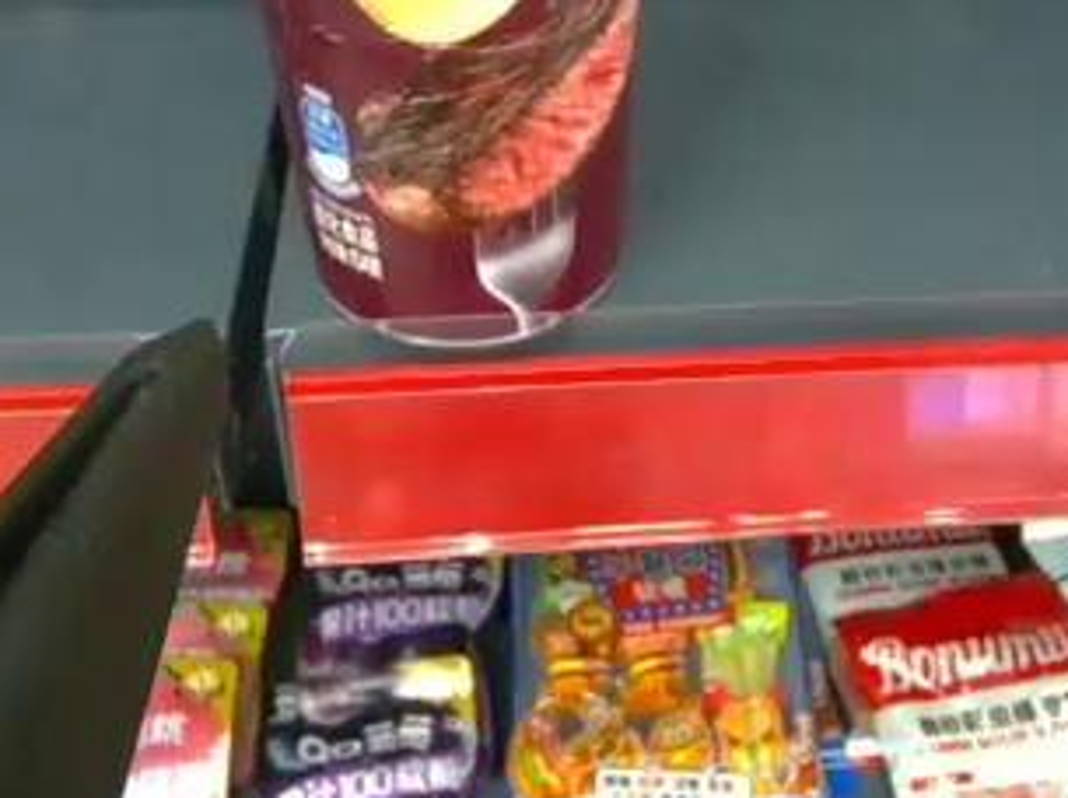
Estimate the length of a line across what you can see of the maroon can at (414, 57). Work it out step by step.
Real size: about 5.6 cm
Opposite edges: (274, 57), (632, 57)
Apparent size = 632 - 274 = 358 px
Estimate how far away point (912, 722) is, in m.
0.573
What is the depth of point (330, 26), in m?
0.169
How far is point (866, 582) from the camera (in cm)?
62.0
